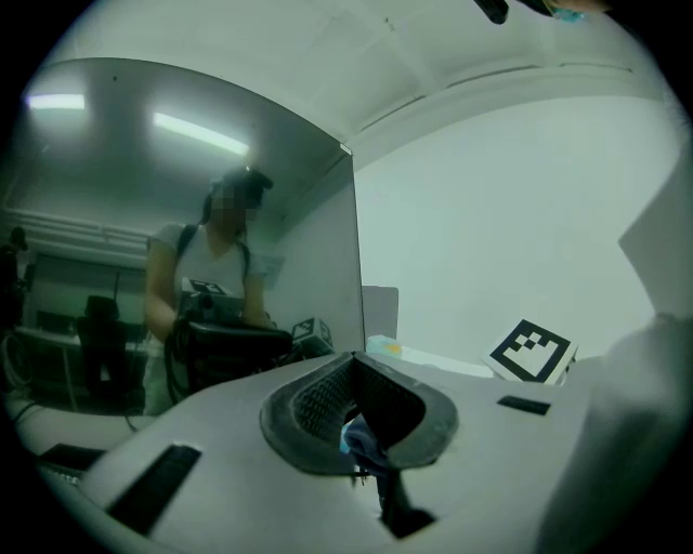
is the point at (363, 148) nearer to camera compared to the point at (382, 254)
no
What's the z-distance of the point at (342, 214) from the camera? In metres, please.
0.19 m
From the camera, how far is the point at (331, 175)? In metres, please.
0.19 m
Which of the point at (419, 344) and the point at (366, 197) is the camera farther from?
the point at (366, 197)
What distance separates the point at (390, 327) from the camera? In metres, please.
0.46 m
Give the 3D distance separating the point at (331, 175) and the point at (382, 254). In metres, please.
1.44 m
Could you tell me how far apart the point at (363, 148) and the point at (366, 197) really are? In metres, please.
1.14 m
